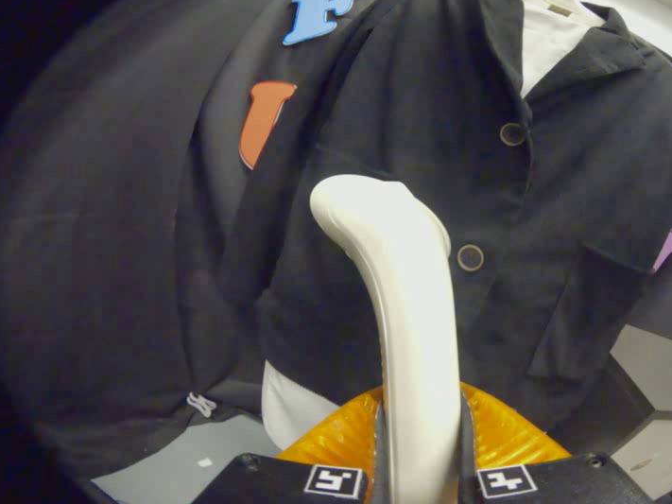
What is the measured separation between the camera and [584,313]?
18.9 centimetres

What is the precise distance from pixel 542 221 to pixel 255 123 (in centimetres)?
78.3

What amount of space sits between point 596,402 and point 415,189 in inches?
13.00

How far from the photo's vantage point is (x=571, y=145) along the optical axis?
0.183m

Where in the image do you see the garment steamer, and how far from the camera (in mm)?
[405,319], 112 mm

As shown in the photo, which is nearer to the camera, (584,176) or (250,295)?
(584,176)

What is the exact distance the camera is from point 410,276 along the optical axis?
0.117 m

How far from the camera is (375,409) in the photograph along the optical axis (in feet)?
0.352

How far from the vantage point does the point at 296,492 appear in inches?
2.14

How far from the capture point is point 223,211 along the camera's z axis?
832 mm

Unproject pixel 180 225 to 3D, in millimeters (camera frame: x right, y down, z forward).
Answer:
(-470, -95, 839)

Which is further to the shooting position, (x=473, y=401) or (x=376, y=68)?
(x=376, y=68)

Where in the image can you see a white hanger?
[561,2]

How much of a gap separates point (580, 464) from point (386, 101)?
28.2cm

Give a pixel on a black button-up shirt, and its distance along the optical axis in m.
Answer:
[420, 158], 0.224 m

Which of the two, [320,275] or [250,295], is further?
[250,295]

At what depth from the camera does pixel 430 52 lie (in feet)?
0.685

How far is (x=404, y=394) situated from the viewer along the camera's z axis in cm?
10.2

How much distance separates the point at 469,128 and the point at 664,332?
1024 millimetres

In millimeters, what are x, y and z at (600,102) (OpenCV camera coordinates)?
(213, -164, 166)
